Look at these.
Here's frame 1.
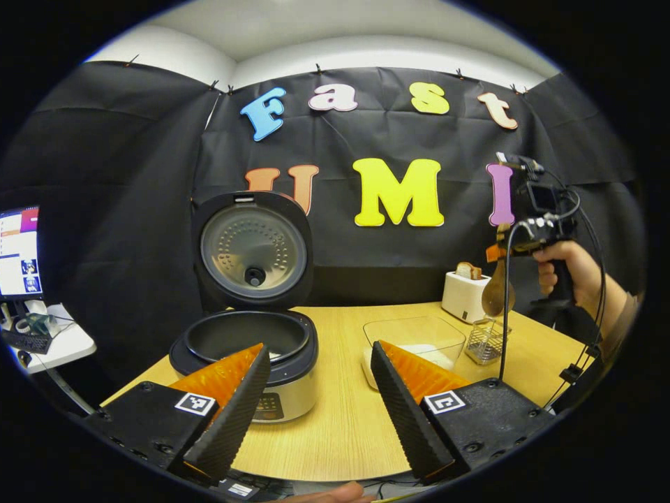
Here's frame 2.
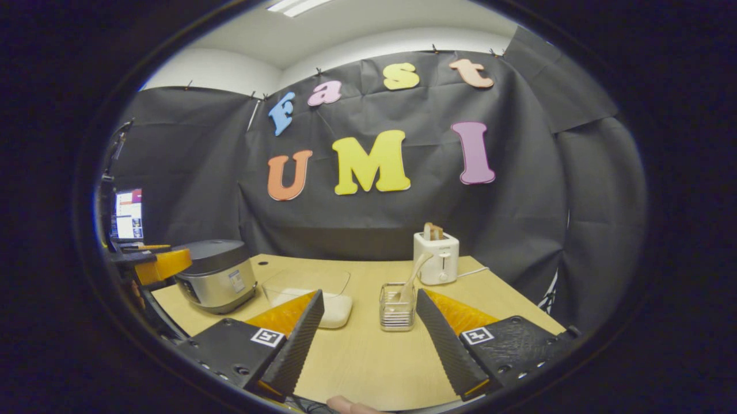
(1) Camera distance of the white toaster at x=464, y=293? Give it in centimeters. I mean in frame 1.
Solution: 60.2 centimeters
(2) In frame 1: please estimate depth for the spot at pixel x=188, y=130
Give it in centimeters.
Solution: 71.3 centimeters
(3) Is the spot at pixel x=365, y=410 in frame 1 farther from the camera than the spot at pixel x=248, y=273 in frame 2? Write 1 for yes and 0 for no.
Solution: 0
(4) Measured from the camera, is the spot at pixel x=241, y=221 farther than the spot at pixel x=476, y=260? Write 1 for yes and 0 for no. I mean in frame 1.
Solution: 0
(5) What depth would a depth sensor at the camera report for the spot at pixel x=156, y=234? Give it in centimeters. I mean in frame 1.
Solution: 67.4 centimeters
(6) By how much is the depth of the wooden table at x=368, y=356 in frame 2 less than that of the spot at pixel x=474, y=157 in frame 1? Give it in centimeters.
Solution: 40.6 centimeters
